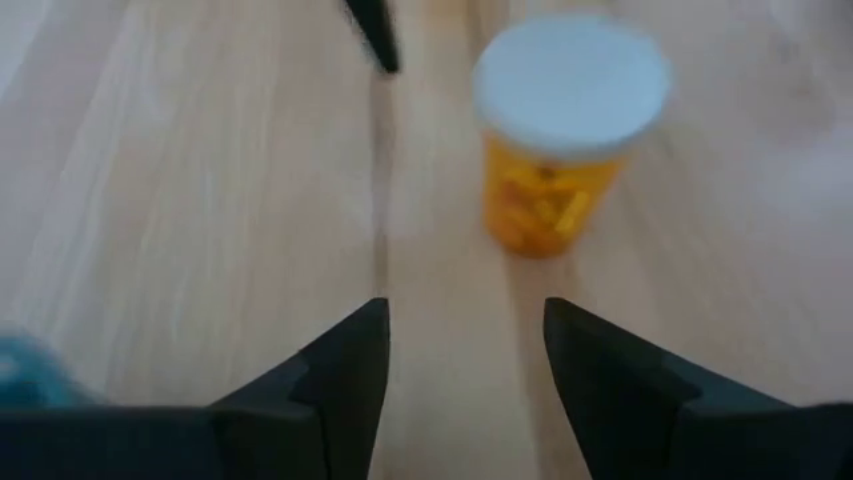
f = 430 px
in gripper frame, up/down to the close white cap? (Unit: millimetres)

57 up

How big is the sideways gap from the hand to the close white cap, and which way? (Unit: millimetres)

24 to the right

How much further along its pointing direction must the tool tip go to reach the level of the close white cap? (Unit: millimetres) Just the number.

14

